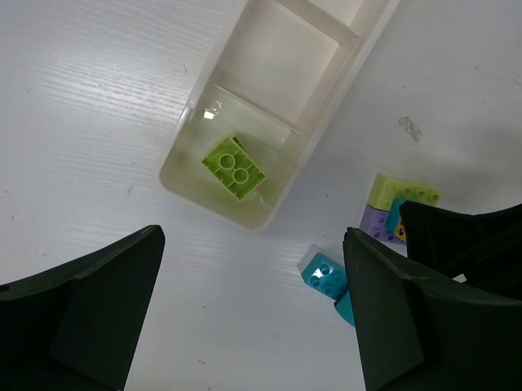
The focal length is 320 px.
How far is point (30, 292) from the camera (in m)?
0.072
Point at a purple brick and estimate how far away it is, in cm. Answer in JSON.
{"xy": [373, 219], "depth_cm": 32.0}
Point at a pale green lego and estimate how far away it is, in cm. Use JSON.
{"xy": [227, 160], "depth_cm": 25.8}
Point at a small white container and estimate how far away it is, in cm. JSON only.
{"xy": [285, 61], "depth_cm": 28.1}
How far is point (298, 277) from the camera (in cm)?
34.6
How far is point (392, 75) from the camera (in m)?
0.298
